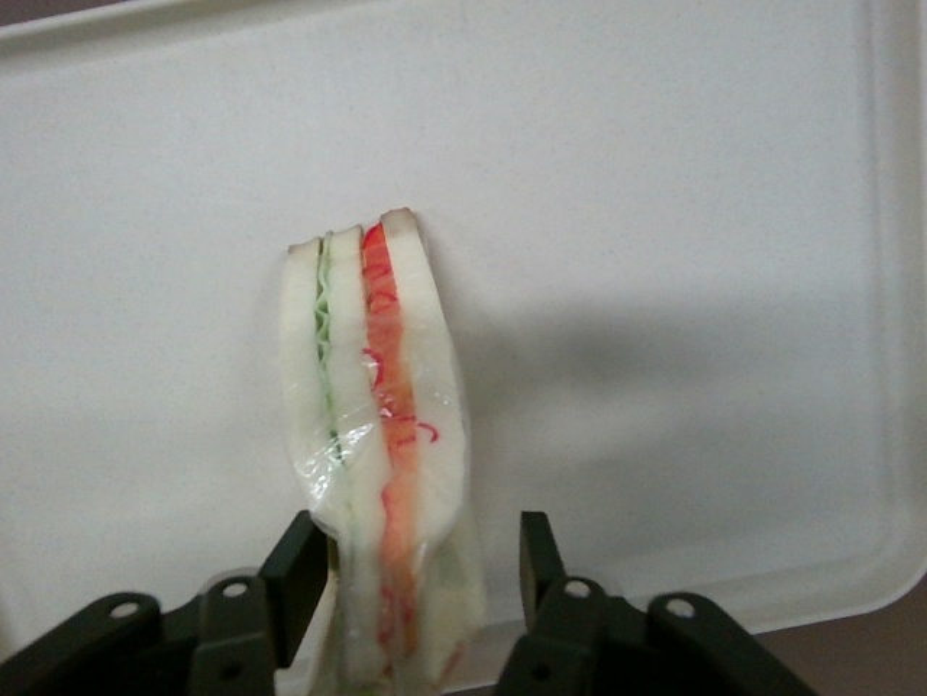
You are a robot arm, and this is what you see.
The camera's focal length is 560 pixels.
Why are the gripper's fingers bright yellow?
They aren't yellow; they're black.

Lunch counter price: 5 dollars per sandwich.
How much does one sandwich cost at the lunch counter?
5 dollars.

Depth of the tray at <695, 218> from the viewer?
20.3 centimeters from the camera.

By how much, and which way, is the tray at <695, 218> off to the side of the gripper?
9.5 centimeters to the right.

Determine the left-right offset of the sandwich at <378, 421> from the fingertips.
1.0 centimeters to the left to line up with the sandwich at <378, 421>.

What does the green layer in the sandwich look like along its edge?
It is a thin layer with a wavy, ruffled edge.

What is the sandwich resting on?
A white tray.

